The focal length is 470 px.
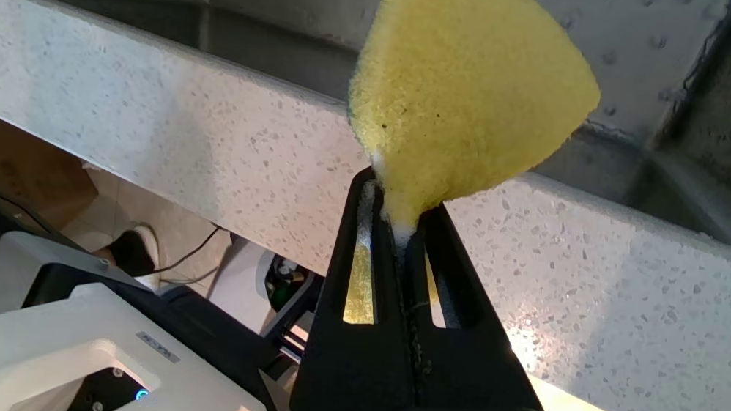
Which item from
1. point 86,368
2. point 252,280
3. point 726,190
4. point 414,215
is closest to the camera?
point 414,215

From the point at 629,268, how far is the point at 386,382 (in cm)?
19.7

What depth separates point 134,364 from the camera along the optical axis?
0.347m

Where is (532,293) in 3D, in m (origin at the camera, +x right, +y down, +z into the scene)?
(0.086, 0.046, 0.250)

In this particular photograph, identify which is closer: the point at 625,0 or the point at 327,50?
the point at 625,0

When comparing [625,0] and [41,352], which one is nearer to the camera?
[41,352]

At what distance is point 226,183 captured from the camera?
0.299 meters

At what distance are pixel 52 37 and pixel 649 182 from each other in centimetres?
42.5

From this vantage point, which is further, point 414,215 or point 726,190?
point 726,190

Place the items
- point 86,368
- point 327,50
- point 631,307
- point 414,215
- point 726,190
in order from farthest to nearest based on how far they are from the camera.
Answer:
point 327,50, point 86,368, point 726,190, point 631,307, point 414,215

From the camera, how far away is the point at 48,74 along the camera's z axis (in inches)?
13.04

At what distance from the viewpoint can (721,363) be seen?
0.745ft

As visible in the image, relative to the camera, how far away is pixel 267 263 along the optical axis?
111.6cm

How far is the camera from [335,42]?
1.542 feet

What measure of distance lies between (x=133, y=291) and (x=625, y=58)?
47.3 cm

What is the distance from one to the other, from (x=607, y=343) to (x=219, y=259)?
41.56 inches

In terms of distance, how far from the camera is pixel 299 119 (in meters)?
0.271

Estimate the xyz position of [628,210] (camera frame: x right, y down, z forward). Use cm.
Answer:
(12.6, 0.2, 23.2)

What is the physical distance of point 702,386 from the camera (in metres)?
0.233

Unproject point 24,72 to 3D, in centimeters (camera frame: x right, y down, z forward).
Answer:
(-25.4, -9.9, 33.9)

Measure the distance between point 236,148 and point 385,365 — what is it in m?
0.235

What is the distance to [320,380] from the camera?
7.6cm

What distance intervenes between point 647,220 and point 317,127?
0.569 feet
